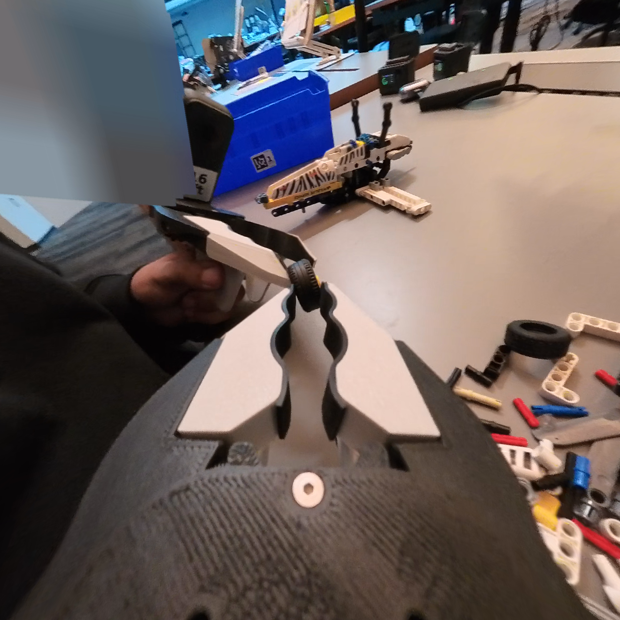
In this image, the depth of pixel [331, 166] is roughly 31.9 centimeters.
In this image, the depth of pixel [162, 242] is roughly 226.0 centimeters.
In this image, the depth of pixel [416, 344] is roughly 19.4 centimeters.
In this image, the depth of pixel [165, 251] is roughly 212.0 centimeters.
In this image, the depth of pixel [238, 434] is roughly 6.4 centimeters.
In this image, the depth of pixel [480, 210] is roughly 26.9 centimeters.
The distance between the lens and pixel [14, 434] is 13.9 centimeters.
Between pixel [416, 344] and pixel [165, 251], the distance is 235.5 centimeters.
